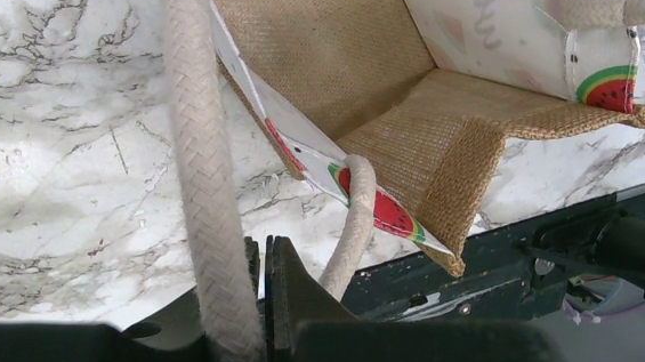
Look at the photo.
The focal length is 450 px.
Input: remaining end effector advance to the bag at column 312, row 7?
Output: 184 mm
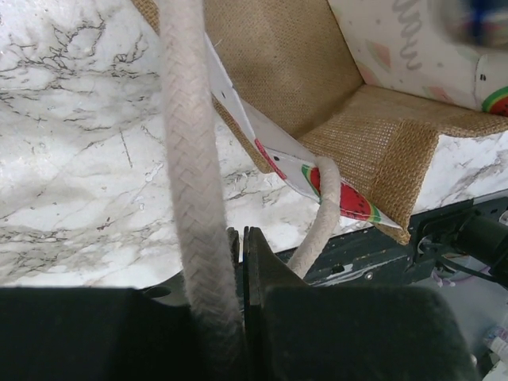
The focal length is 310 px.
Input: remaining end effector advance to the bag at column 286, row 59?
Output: 170 mm
